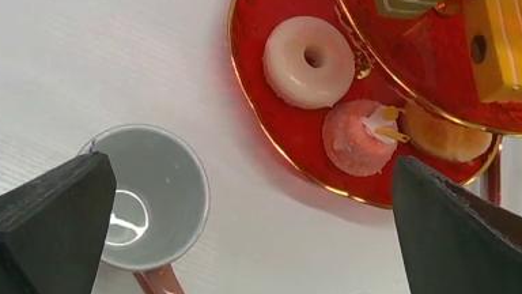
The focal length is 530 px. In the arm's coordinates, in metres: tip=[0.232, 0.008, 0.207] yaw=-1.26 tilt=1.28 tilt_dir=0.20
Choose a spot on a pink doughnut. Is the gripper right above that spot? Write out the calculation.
Pink doughnut: at (358, 151)
Going straight down, the gripper lands at: (158, 232)
Offset right in the image ~ 0.138 m
Offset up in the image ~ 0.068 m
Image right, in the arm's axes = (cos(yaw), sin(yaw)) = (cos(-1.26), sin(-1.26)) = (0.306, -0.952)
Image up, in the arm's axes = (-sin(yaw), cos(yaw)) = (0.952, 0.306)
Move = offset right * image right + offset up * image up = 0.138 * (0.306, -0.952) + 0.068 * (0.952, 0.306) = (0.107, -0.111) m
Target = tip + move = (0.232, 0.008) + (0.107, -0.111) = (0.339, -0.103) m
Length of the move = sqrt(0.107**2 + (-0.111)**2) = 0.154 m
Lined up (within 0.02 m)? 0.154 >= 0.02, so no
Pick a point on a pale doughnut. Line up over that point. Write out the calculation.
Pale doughnut: at (309, 63)
Going straight down, the gripper lands at: (158, 232)
Offset right in the image ~ 0.105 m
Offset up in the image ~ 0.133 m
Image right, in the arm's axes = (cos(yaw), sin(yaw)) = (cos(-1.26), sin(-1.26)) = (0.306, -0.952)
Image up, in the arm's axes = (-sin(yaw), cos(yaw)) = (0.952, 0.306)
Move = offset right * image right + offset up * image up = 0.105 * (0.306, -0.952) + 0.133 * (0.952, 0.306) = (0.159, -0.059) m
Target = tip + move = (0.232, 0.008) + (0.159, -0.059) = (0.391, -0.051) m
Length of the move = sqrt(0.159**2 + (-0.059)**2) = 0.170 m
Lined up before the move (within 0.02 m)? 0.170 >= 0.02, so no
